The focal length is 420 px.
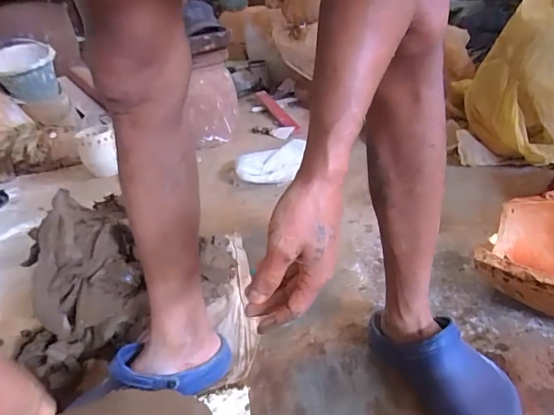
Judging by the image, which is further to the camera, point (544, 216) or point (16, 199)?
point (16, 199)

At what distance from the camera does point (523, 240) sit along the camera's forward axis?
29.76 inches

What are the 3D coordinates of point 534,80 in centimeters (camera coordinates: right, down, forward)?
(64.1, -31.7, 100.5)

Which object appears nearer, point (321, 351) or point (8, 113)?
point (321, 351)

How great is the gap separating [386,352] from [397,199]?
267 millimetres

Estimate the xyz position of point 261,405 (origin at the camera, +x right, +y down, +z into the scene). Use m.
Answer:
(-0.022, 0.302, 0.623)

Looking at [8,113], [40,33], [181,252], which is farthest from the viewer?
[40,33]

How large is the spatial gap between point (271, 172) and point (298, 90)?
972mm

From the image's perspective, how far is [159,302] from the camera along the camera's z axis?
0.630 metres

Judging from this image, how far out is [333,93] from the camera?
34.8 centimetres

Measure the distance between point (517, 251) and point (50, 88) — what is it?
2028mm

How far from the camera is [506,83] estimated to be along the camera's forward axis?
107.4cm

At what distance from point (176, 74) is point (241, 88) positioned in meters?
1.836

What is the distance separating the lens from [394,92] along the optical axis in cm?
43.7

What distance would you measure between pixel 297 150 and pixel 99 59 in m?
0.919

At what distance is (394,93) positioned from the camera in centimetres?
43.8

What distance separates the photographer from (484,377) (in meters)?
0.512

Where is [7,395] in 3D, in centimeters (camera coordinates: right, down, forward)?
(-23.1, 16.6, 38.9)

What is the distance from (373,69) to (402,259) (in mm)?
285

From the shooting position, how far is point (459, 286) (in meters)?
0.768

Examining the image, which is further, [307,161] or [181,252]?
[181,252]

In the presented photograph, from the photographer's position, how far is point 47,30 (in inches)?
89.19

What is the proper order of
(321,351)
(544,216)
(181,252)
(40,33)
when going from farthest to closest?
(40,33) → (544,216) → (321,351) → (181,252)
